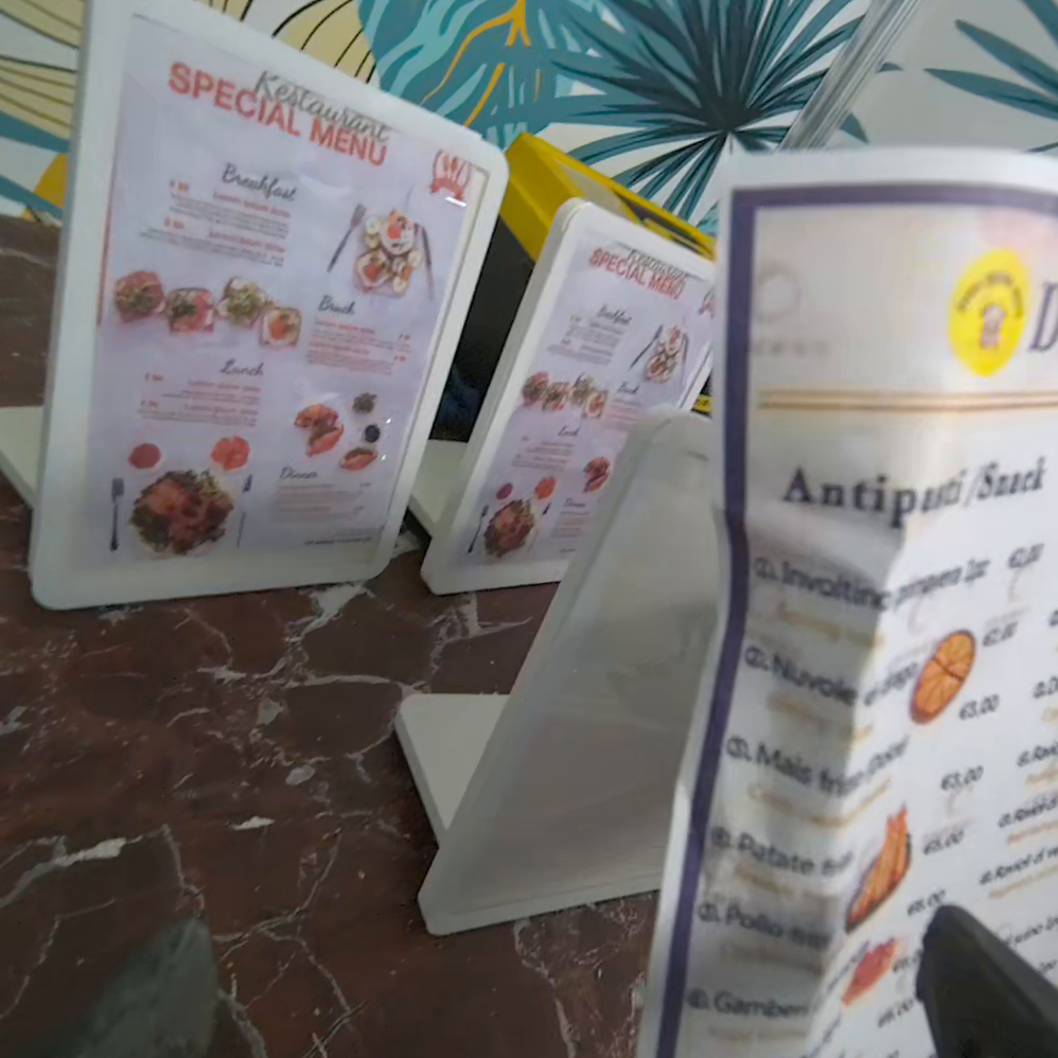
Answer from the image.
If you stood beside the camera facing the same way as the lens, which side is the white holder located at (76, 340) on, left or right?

Left

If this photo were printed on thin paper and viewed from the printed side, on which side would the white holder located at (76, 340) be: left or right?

Left

